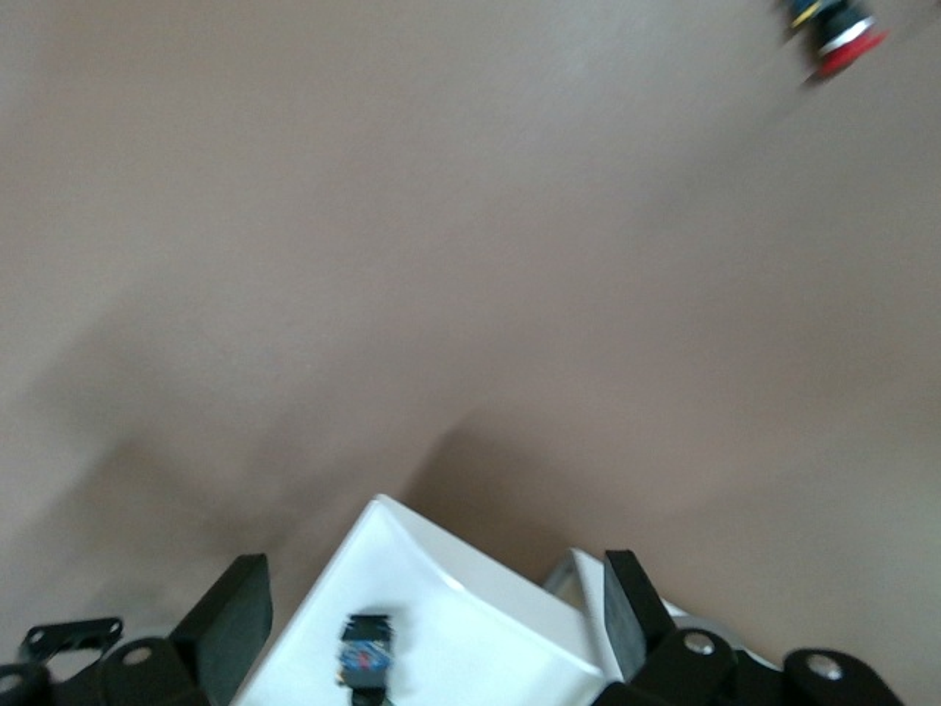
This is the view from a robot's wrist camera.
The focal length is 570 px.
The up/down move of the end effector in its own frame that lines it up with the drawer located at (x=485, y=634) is 0.19 m down.
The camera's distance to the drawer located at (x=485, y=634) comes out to 0.44 m.
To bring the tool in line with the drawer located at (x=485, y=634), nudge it right.
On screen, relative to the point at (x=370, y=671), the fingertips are higher.
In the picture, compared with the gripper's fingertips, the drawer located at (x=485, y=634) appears lower.
